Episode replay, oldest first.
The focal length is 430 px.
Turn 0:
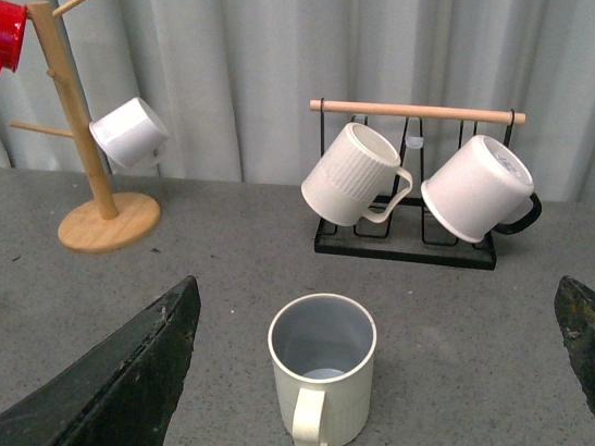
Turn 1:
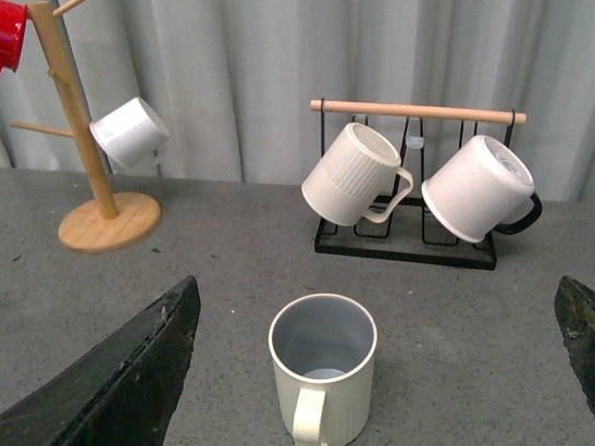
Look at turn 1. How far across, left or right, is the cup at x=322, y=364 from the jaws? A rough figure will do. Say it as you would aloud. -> left nineteen millimetres
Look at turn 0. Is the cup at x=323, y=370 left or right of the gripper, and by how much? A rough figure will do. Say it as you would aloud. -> left eighteen millimetres
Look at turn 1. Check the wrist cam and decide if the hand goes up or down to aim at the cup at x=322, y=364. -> down
